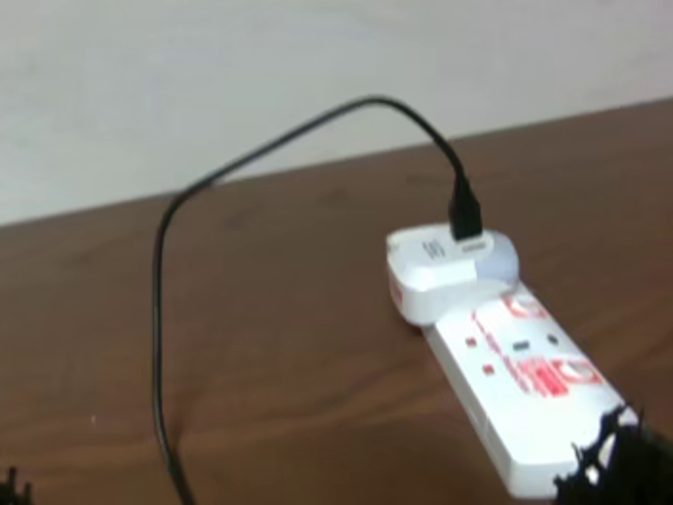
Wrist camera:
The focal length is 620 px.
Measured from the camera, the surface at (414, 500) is 28 cm away.
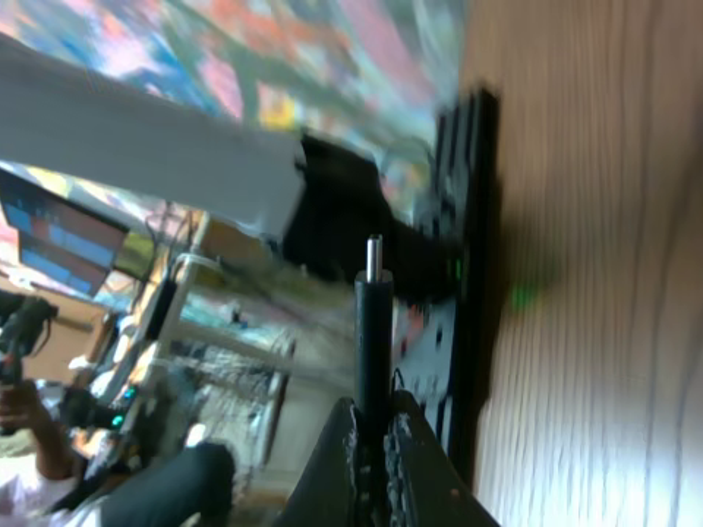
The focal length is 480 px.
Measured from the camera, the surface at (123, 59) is 107 cm away.
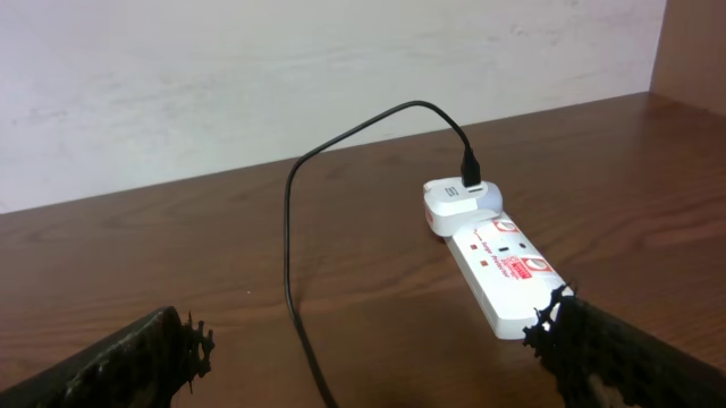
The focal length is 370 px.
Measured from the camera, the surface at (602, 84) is 60 cm away.
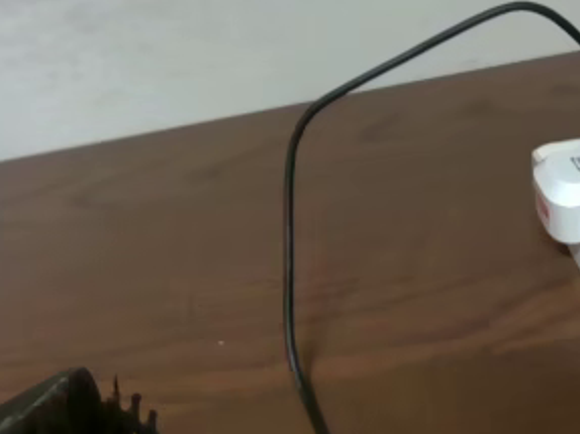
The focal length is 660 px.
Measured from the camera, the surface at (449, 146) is 48 cm away.
